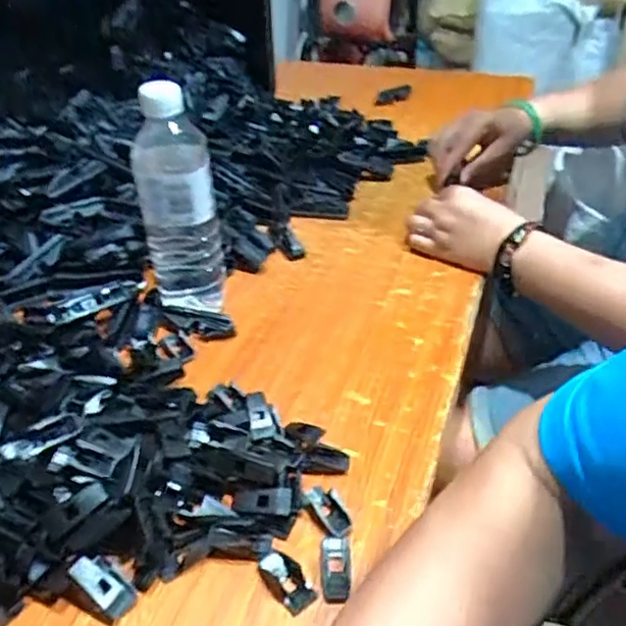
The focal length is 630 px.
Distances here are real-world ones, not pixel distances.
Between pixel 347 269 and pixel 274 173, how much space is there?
8.20 inches

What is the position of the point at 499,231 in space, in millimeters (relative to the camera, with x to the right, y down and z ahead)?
(191, -83, 645)

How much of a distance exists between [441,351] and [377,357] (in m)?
0.058

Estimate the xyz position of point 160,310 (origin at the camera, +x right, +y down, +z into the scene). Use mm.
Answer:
(-145, -2, 597)

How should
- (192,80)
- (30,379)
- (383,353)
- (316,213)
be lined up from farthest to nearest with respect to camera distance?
1. (192,80)
2. (316,213)
3. (383,353)
4. (30,379)

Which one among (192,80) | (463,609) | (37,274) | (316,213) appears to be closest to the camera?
(463,609)

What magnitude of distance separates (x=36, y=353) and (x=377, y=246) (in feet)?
1.222

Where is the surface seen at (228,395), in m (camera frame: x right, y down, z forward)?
(-0.069, 0.067, 0.517)

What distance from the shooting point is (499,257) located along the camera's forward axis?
2.047ft

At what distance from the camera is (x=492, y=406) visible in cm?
66.2

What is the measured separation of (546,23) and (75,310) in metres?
2.558

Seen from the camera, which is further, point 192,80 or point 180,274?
point 192,80

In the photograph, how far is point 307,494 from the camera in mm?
435

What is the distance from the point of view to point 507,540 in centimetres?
28.2

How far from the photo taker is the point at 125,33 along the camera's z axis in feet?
3.373

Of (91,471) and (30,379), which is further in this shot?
(30,379)

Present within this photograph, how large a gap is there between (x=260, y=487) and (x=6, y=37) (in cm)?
86.4

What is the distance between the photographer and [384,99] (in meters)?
1.105

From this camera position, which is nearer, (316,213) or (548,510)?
(548,510)

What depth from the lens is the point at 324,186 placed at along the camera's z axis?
2.619 ft

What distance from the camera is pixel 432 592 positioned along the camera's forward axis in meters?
0.276

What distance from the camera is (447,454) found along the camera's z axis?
26.69 inches

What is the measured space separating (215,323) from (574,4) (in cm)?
255.8
